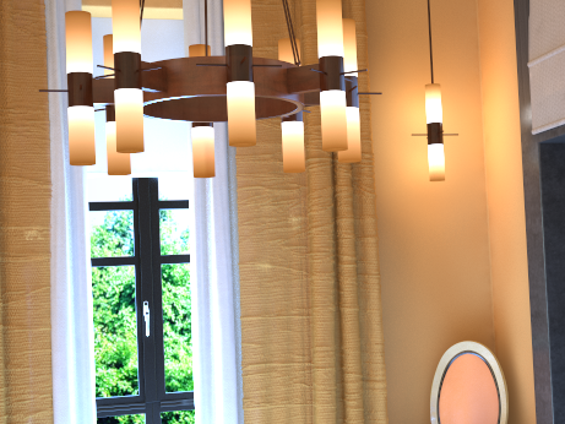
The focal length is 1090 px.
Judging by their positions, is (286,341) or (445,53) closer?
(286,341)

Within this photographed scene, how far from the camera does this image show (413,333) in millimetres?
6031

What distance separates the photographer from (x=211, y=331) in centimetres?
573

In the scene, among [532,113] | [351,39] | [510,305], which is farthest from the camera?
[510,305]

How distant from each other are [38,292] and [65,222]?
37 cm

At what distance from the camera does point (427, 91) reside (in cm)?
593

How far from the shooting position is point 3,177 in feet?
18.1

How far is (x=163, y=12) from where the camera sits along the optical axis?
5.98 m

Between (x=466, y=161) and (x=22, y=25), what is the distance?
8.15ft

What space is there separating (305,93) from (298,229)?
184cm

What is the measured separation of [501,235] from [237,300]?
1.51m

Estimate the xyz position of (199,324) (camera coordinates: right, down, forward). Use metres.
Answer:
(-0.43, 0.58, 5.71)

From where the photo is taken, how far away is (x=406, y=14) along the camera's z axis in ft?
20.2

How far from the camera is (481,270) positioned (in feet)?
20.1

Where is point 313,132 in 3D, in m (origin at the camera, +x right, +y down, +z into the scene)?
(0.16, -0.42, 5.78)

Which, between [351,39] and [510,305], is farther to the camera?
[510,305]

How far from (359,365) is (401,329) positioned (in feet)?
1.35

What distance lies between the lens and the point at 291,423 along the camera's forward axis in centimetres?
573

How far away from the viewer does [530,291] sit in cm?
554

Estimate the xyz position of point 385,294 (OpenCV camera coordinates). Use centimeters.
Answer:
(57, 46, 601)

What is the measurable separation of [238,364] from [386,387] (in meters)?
0.85

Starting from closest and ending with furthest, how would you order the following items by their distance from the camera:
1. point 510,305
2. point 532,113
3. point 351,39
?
point 351,39 < point 532,113 < point 510,305

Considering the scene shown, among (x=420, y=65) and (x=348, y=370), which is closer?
(x=348, y=370)
